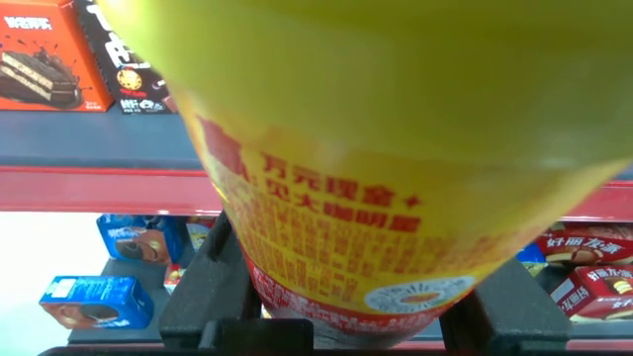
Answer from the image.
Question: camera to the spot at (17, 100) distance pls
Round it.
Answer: Close to 31 centimeters.

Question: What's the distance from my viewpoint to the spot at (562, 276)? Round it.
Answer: I'd say 68 centimeters.

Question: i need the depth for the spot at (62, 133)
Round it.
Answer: 29 centimeters.

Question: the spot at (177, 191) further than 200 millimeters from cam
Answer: Yes

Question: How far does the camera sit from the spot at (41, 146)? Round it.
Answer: Depth: 28 centimeters.

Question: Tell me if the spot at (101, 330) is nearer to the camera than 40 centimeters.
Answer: No

